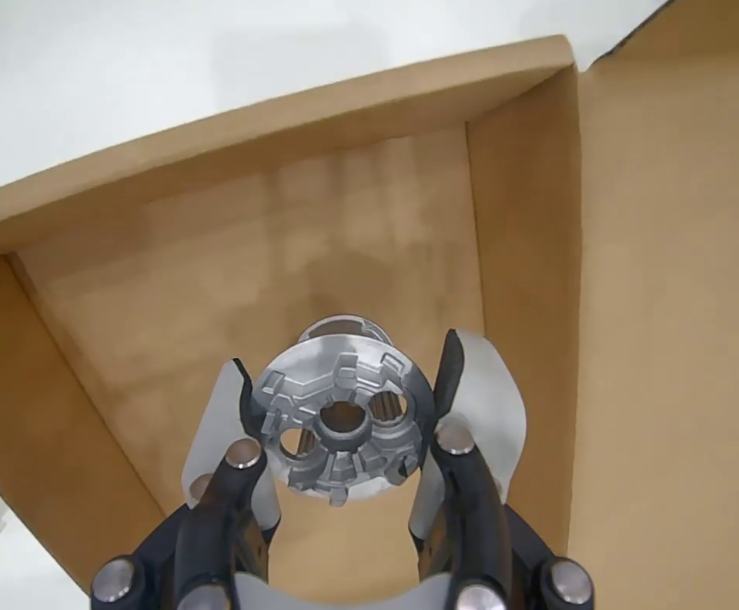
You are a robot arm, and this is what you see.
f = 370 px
Euclidean distance the surface at (179,281) to the round metal hub seen at (339,429) ... 0.106 m.
deeper object, the surface at (244,334) vs the surface at (498,437) ... The surface at (244,334).
the round metal hub seen at (339,429) depth estimate ... 0.108 m.
the surface at (568,76) camera range ... 0.092 m.
the surface at (562,418) range from camera ... 0.133 m.
distance the surface at (562,418) to the surface at (41,559) ... 0.311 m.
